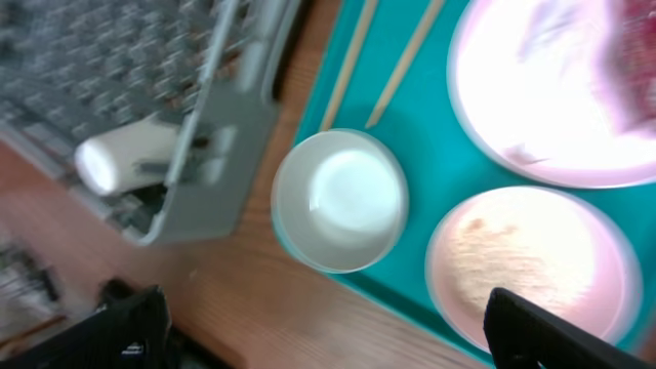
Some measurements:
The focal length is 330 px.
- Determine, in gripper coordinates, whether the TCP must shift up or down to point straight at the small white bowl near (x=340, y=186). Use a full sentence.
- To aim directly at the small white bowl near (x=340, y=186), the end effector must shift, in its own frame, down.
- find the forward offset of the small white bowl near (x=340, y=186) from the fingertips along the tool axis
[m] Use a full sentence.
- Projected onto the approach axis, the distance from the fingertips to the small white bowl near (x=340, y=186) comes to 0.221 m.
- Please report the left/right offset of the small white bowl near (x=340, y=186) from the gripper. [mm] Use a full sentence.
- In the left-right direction, the small white bowl near (x=340, y=186) is displaced from the claw by 14 mm right.
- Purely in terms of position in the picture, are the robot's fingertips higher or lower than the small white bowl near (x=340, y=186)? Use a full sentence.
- The robot's fingertips are lower in the picture.
